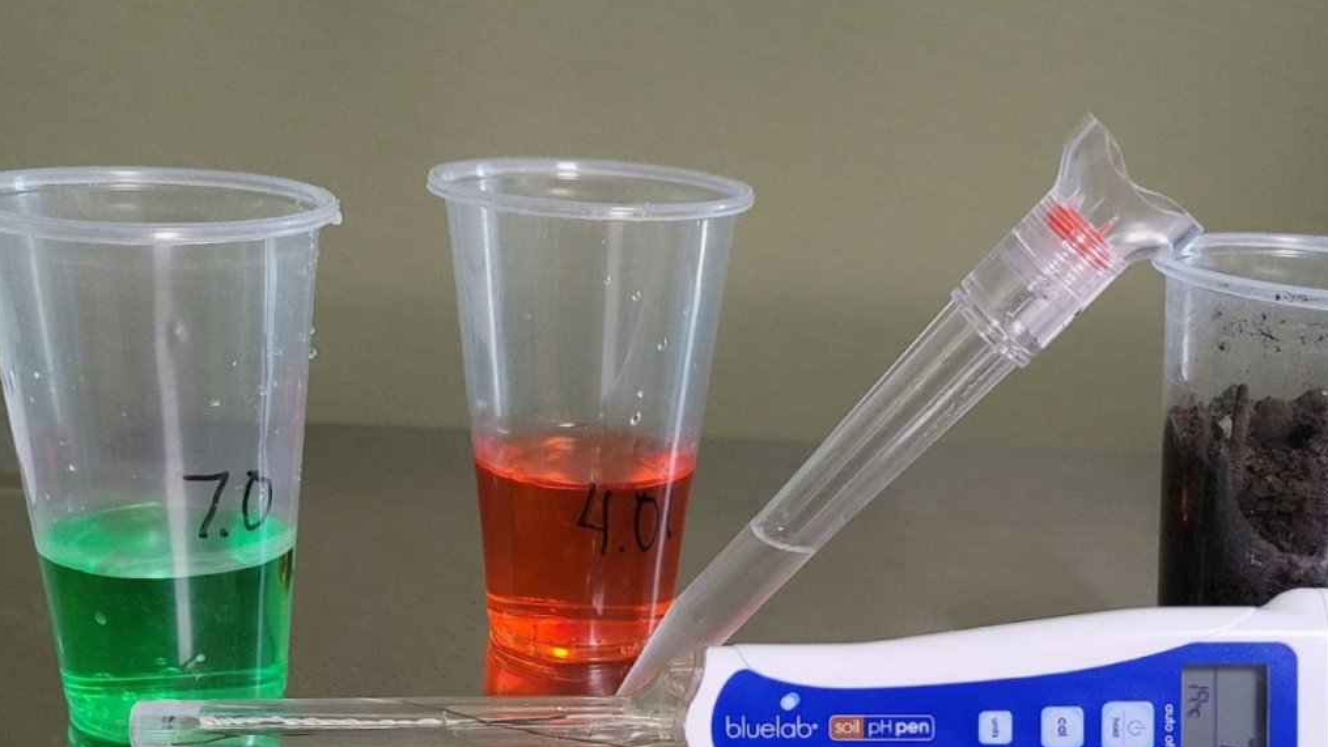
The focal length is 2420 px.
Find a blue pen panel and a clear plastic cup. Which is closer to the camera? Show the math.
Blue pen panel: at (1044, 728), depth: about 46.0 cm
Clear plastic cup: at (584, 385), depth: about 51.5 cm
Depths: 46.0 < 51.5
Answer: blue pen panel
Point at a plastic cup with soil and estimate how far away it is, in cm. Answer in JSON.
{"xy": [1316, 411], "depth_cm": 50.3}
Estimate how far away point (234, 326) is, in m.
0.471
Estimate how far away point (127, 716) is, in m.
0.489
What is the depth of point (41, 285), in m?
0.460
